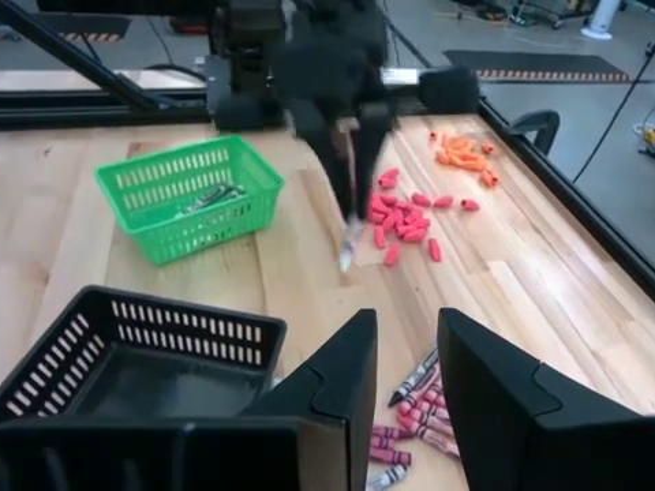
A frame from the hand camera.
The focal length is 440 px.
(1) Pushing it toward the image centre, which direction does the green tray @ (152, 184) go: right or left?
Options: right | left
Solution: right
(2) Dragging the black basket @ (137, 356) to the right in the image: away from the centre or toward the centre?
Options: away from the centre | toward the centre
Solution: toward the centre
